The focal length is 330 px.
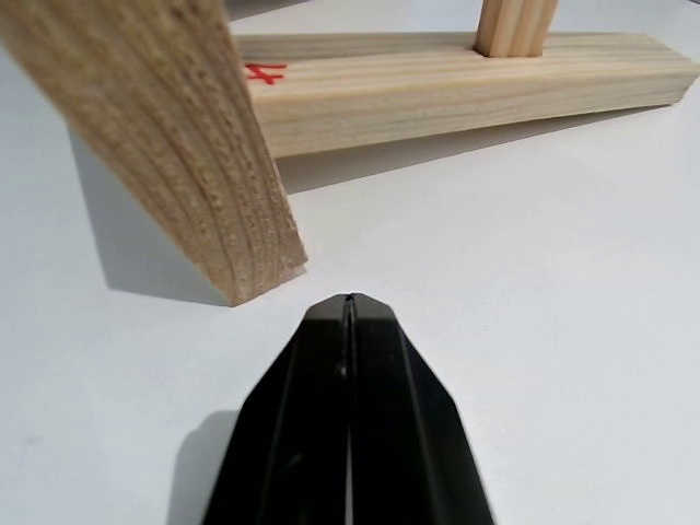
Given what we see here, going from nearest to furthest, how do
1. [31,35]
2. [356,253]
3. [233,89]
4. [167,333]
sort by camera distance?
[31,35]
[233,89]
[167,333]
[356,253]

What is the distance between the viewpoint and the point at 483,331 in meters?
0.119

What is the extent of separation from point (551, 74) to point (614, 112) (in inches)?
3.57

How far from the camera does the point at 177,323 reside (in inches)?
4.60

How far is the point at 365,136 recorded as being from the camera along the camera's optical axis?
0.468 feet

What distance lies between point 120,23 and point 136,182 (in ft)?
0.107

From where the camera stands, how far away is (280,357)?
7.1 centimetres

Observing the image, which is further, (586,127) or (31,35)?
(586,127)

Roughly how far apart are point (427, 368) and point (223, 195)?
0.236ft

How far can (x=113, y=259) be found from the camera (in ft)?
0.427

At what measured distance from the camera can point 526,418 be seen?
0.102 metres

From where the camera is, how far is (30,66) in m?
0.062

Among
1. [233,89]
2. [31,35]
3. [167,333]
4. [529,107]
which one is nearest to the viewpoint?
[31,35]

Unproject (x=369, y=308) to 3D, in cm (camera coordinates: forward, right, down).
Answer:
(8.4, 0.5, 0.7)

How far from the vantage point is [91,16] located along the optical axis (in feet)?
0.203

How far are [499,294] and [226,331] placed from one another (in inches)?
4.04

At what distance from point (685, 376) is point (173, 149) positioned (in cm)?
17.4

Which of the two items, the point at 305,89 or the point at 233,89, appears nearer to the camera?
the point at 233,89

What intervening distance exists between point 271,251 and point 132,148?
48 millimetres

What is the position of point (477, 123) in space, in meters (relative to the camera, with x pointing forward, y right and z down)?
(0.164, 0.063, -0.079)

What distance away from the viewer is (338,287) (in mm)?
129

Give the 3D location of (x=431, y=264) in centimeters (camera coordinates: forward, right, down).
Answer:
(13.7, 3.4, -0.8)

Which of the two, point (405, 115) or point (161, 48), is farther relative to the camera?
point (405, 115)
